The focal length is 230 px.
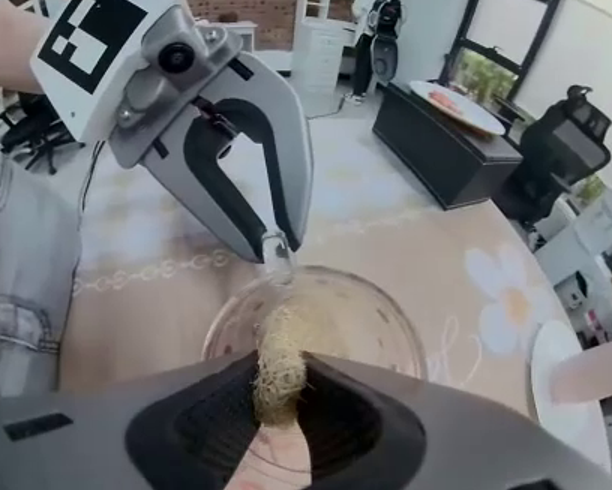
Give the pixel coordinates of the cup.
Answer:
(335, 312)

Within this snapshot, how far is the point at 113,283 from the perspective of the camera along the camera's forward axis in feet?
0.559

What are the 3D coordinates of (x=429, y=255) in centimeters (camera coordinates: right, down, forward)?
(14.2, 1.2, 24.6)

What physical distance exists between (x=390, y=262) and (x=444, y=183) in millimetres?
151

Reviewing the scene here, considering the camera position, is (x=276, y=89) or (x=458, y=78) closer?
(x=276, y=89)

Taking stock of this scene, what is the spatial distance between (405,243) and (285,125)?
202mm

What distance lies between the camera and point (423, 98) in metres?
0.264

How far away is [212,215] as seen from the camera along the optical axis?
11.1 cm

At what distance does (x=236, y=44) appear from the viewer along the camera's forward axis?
0.089 meters

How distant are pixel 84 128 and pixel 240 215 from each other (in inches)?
3.88

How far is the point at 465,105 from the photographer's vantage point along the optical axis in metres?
0.280

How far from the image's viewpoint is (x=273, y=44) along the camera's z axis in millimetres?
2236

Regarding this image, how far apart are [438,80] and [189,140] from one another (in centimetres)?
322.0

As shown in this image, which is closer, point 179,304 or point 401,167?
point 179,304

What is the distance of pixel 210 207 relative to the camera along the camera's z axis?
0.110 m

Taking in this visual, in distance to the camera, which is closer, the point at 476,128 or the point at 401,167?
the point at 476,128

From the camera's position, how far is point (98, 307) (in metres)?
0.155

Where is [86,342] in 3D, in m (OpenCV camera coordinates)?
(-0.190, 0.087, 0.136)
